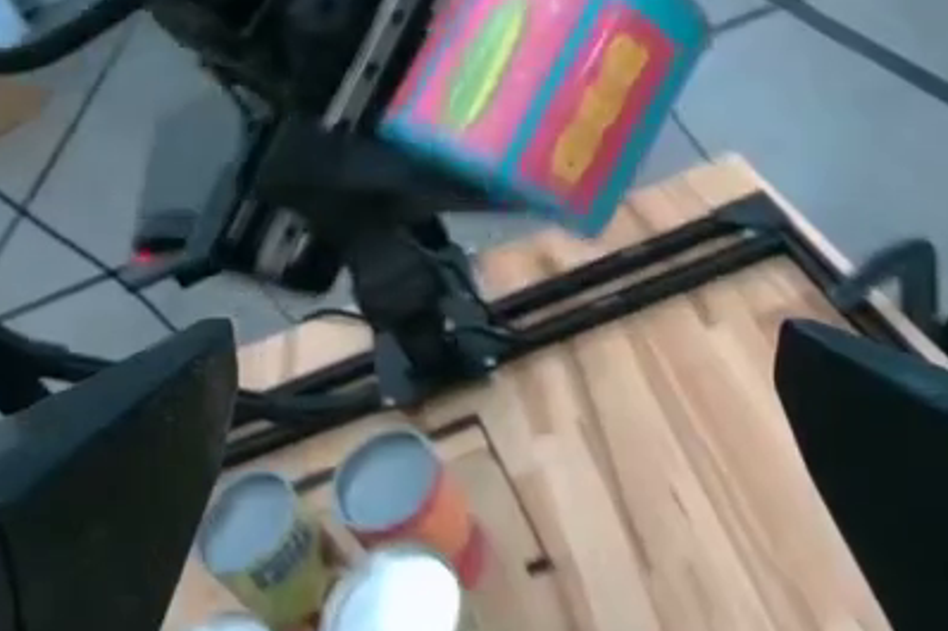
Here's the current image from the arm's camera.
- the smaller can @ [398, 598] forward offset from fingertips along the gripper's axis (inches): 6.8
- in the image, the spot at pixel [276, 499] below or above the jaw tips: below
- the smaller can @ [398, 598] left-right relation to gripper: left
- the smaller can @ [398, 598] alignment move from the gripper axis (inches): left 1.2; down 9.2
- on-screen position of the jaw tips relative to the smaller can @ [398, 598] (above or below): above
